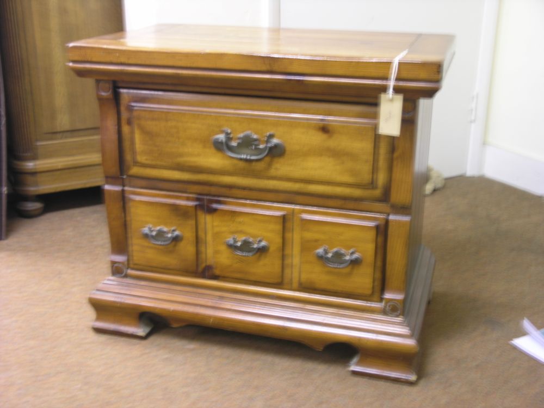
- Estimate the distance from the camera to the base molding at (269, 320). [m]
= 1.75
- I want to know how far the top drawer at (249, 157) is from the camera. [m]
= 1.70
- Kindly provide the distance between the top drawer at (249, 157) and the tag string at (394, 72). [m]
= 0.29
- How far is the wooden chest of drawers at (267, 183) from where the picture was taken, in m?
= 1.72
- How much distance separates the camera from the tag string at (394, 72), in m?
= 1.57
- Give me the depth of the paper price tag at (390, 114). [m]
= 1.59
